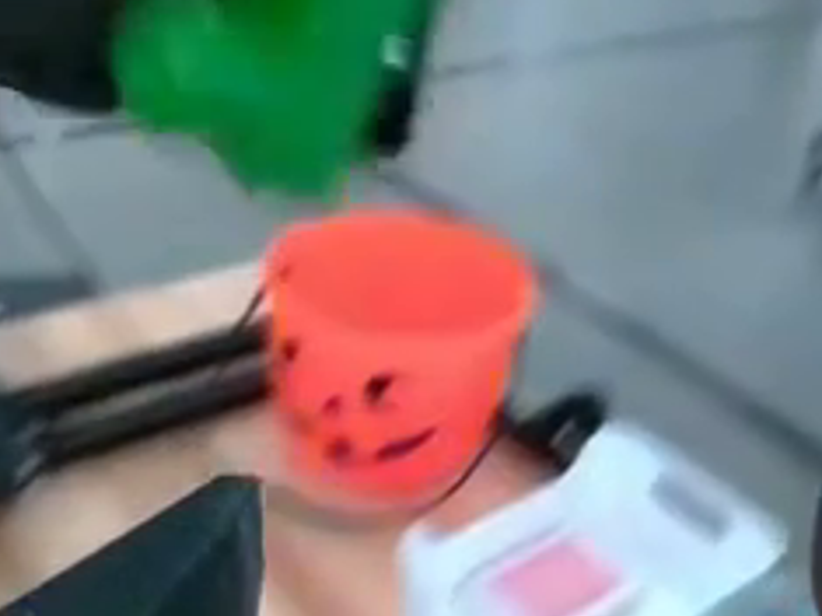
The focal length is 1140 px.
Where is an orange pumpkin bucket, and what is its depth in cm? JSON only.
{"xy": [390, 358], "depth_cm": 69.0}
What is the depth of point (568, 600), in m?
0.674
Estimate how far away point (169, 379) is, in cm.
82.8
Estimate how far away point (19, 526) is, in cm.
69.8
